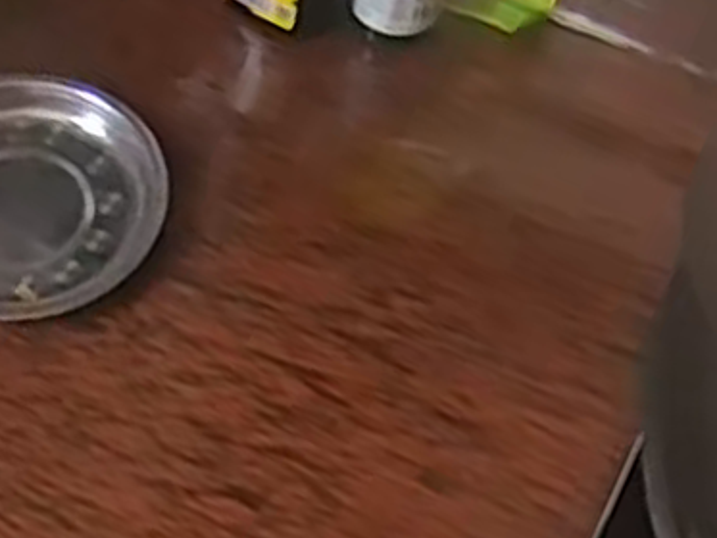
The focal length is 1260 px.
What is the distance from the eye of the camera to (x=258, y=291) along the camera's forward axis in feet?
2.079

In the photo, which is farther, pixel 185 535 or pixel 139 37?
pixel 139 37

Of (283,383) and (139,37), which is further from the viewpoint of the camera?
(139,37)

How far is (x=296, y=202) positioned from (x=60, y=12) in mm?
212

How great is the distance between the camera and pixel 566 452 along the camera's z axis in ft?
2.007

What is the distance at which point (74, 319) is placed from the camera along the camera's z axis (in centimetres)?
61.2

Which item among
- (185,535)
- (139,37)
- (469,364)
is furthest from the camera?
(139,37)

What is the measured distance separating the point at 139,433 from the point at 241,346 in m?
0.067

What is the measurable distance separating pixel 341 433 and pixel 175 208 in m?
0.148

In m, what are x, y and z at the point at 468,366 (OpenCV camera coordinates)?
(0.050, 0.046, 0.628)

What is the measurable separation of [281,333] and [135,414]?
83mm

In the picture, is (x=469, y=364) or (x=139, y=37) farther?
(x=139, y=37)

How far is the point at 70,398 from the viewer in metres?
0.587

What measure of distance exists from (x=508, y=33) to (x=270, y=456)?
30.6cm

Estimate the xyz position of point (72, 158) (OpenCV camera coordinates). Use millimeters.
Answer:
(-154, -60, 669)

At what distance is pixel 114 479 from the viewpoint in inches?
22.39

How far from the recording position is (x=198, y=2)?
797 millimetres

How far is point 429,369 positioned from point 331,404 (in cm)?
5.2

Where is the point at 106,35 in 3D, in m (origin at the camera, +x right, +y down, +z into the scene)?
(-0.158, -0.148, 0.780)

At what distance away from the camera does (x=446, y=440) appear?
0.607 meters

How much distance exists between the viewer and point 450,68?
75.6 centimetres

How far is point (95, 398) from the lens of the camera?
58.9 centimetres

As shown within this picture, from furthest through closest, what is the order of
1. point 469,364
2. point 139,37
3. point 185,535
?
point 139,37, point 469,364, point 185,535
